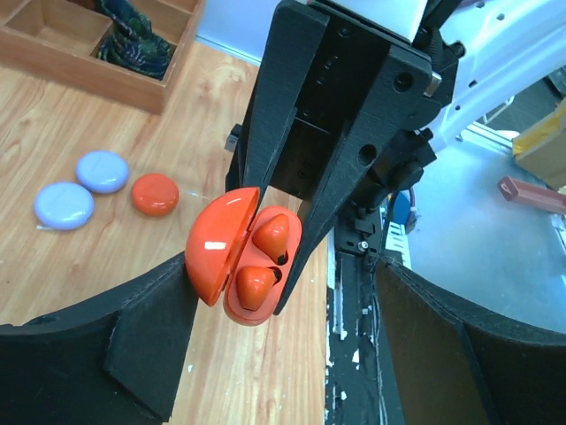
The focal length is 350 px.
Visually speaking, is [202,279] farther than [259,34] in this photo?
No

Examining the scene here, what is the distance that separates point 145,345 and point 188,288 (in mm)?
38

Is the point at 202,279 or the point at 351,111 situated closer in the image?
the point at 202,279

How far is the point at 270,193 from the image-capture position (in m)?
0.453

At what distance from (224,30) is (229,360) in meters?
0.567

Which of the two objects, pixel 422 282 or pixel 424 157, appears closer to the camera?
pixel 422 282

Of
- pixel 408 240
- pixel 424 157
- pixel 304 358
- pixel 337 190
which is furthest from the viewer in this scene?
pixel 408 240

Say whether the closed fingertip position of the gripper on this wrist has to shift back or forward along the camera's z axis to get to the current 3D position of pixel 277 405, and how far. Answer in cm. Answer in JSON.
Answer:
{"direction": "forward", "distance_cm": 17.5}

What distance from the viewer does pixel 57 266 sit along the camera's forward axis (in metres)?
0.312

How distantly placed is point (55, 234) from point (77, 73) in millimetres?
202

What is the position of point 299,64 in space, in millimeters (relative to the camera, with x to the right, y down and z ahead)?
(4, -62, 141)

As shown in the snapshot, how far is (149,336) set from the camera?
0.309 ft

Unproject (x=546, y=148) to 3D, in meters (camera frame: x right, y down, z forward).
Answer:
(0.533, -0.139, 0.704)

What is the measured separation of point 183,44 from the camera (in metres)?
0.466

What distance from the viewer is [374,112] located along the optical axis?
14.6cm

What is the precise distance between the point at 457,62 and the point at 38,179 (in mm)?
400

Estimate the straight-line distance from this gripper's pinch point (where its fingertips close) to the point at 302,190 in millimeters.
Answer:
66

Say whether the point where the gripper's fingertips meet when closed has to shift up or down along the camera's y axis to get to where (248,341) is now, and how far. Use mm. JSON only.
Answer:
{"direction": "down", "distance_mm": 107}

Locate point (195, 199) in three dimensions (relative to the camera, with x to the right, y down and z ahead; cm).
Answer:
(-10.9, -1.9, 40.5)

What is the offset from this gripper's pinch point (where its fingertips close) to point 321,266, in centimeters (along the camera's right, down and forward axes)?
(4.1, 4.4, 27.5)

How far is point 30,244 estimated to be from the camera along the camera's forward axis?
1.026 feet

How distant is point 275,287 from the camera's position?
0.131 meters

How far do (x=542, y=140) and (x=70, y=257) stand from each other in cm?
86.2

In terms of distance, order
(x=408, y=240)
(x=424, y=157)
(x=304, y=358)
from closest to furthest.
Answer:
1. (x=304, y=358)
2. (x=424, y=157)
3. (x=408, y=240)

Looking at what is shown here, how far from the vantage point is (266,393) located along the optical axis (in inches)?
12.83

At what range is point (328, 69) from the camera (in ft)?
0.512

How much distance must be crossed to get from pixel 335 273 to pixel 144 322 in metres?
0.354
